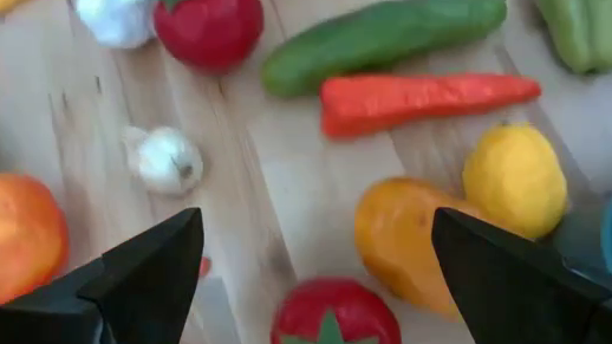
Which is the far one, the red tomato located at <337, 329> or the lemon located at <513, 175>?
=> the lemon
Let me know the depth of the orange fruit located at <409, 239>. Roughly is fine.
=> 20 cm
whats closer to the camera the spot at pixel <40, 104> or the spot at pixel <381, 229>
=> the spot at pixel <381, 229>
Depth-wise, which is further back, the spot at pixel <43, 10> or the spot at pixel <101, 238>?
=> the spot at pixel <43, 10>
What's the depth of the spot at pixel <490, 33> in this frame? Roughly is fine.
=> 27 cm
